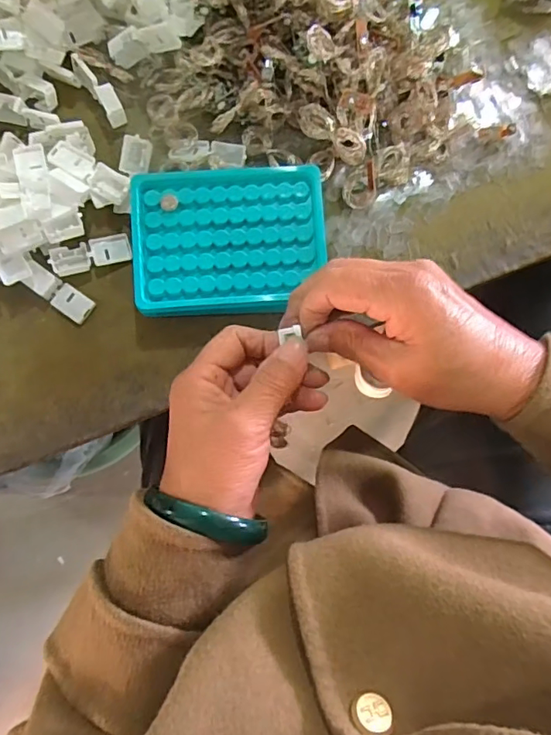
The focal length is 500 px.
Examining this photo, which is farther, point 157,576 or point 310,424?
point 310,424

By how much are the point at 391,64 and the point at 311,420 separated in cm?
77.5

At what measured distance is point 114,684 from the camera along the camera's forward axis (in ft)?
0.78

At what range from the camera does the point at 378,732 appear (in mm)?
183

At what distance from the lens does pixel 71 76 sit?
36.0 centimetres

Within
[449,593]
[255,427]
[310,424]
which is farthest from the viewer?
[310,424]

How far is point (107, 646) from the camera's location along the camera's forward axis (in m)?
0.24

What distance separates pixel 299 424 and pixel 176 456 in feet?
2.65

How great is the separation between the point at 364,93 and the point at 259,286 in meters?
0.15

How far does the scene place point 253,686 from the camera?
199 millimetres

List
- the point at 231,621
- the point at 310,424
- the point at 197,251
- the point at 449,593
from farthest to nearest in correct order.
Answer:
the point at 310,424 → the point at 197,251 → the point at 231,621 → the point at 449,593

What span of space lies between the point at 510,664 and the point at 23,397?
325 mm

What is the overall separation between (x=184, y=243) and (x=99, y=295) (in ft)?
0.25

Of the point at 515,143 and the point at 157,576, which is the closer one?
the point at 157,576

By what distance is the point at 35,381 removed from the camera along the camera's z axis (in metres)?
0.35

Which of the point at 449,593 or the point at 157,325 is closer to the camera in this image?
the point at 449,593

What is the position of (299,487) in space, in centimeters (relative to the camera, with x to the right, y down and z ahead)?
(2.2, 11.3, 46.9)

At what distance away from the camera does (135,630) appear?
238 millimetres

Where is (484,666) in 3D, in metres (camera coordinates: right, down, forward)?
(0.075, 0.107, 0.179)

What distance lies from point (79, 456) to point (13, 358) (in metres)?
0.55

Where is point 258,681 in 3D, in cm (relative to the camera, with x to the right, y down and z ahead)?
(-0.7, 12.7, 20.1)

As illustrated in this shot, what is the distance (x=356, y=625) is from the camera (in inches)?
8.31

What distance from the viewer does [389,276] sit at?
24.7 cm
